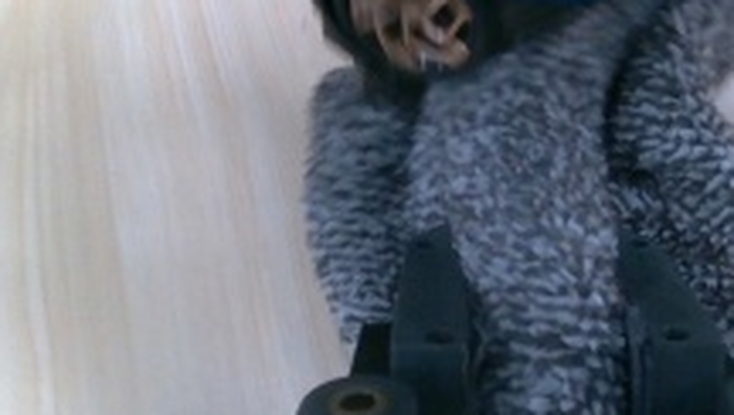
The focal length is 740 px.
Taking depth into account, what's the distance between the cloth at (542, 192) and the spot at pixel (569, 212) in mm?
about 4 millimeters
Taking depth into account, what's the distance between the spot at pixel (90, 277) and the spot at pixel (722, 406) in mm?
about 172 millimeters
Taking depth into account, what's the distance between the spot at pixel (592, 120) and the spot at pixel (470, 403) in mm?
about 47 millimeters
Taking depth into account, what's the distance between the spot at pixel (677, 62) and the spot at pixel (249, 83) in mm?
about 135 millimeters
